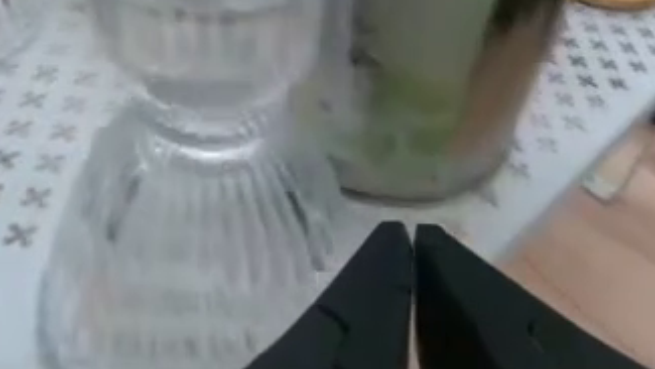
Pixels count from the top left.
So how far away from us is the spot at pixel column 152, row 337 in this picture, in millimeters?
139 mm
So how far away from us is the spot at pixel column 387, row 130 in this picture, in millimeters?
153 mm
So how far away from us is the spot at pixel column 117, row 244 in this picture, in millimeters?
145 mm
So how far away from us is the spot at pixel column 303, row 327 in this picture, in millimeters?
70 mm
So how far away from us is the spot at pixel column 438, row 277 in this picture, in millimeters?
84 mm
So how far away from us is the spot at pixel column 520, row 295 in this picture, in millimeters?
78 mm
